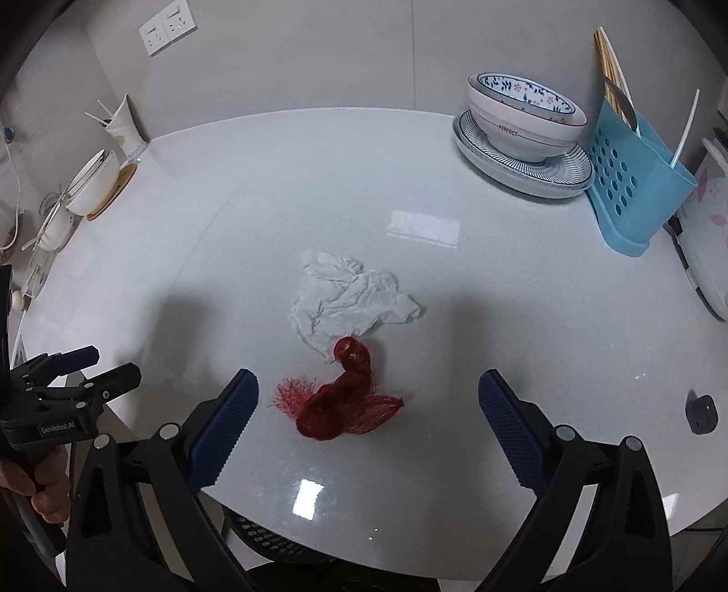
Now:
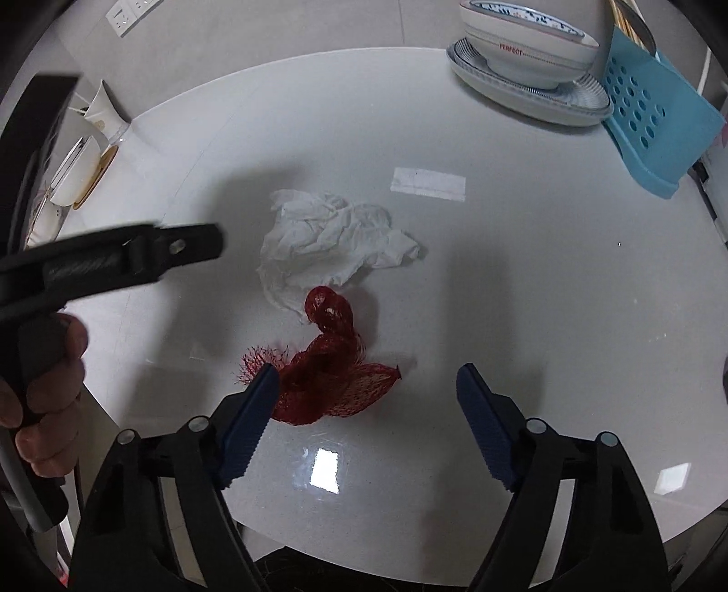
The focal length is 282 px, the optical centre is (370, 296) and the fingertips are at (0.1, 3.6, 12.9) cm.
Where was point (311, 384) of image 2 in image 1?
[333, 409]
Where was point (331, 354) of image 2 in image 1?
[352, 387]
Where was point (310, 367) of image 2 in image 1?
[333, 396]
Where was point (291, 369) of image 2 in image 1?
[317, 397]
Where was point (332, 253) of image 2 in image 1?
[352, 309]
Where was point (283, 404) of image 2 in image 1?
[309, 424]
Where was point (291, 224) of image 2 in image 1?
[319, 282]
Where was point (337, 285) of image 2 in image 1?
[357, 335]
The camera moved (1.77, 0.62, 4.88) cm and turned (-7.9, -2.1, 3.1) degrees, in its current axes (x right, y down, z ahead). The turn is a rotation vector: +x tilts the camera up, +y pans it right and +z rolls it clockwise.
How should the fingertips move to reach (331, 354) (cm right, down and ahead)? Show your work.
Match in image 1: (352, 387)
Lens distortion: small
With the camera's turn undone = (352, 387) rotated by (7.9, 2.1, -3.1) degrees = (367, 346)
Shift in x = 367 − 331 = 36 px
Pixels from centre = 367 − 370 = -3 px
Depth = (focal length × move right − pixels from centre × move ahead) ÷ shift = (282 × 1.77 − (-3) × 4.88) ÷ 36 = (499.14 − (-14.64)) ÷ 36 = 513.78 ÷ 36 = 14.3 cm
Right of the camera = (x − centre x) × depth ÷ focal length = (331 − 370) × 14.3 ÷ 282 = -2.0 cm
Down from the camera = (y − centre y) × depth ÷ focal length = (354 − 296) × 14.3 ÷ 282 = 2.9 cm
Offset = (right, down, depth) − fingertips = (-2.0, 2.9, 14.3) − (0.1, 3.6, 12.9) = (-2.1, -0.7, 1.4) cm
Is that point where the fingertips would close? no
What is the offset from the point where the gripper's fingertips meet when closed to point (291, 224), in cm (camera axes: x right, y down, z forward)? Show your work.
Match in image 1: (319, 282)
Lens distortion: too large to triangulate
Depth ≈ 18.0 cm
Right of the camera ≈ -5.3 cm
Down from the camera ≈ -4.9 cm
Offset = (right, down, depth) − fingertips = (-5.3, -4.9, 18.0) − (0.1, 3.6, 12.9) = (-5.4, -8.5, 5.1) cm
Is that point where the fingertips would close? no
